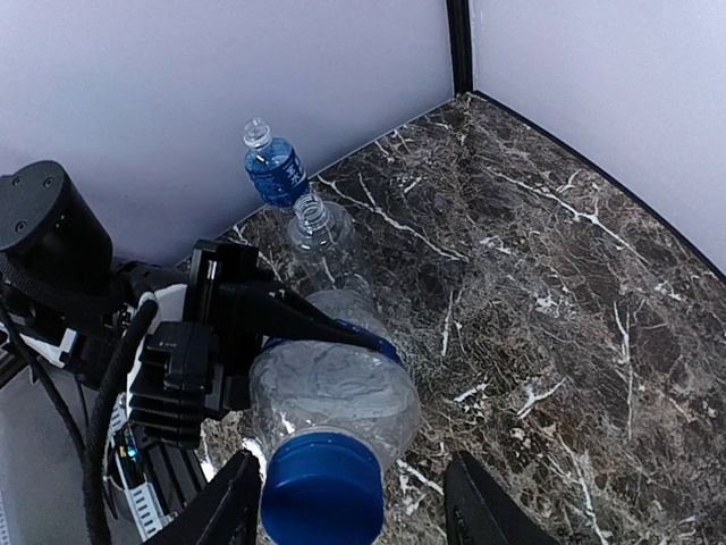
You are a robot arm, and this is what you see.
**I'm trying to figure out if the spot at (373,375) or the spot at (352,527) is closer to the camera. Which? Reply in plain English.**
Should be the spot at (352,527).

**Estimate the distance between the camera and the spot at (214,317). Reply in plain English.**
0.178 m.

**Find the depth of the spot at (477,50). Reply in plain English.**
Looks like 0.629 m.

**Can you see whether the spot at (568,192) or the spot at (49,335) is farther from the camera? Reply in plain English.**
The spot at (568,192) sits farther back.

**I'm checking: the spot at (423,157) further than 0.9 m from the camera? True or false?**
False

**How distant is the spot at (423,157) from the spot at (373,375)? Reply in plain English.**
They're about 0.519 m apart.

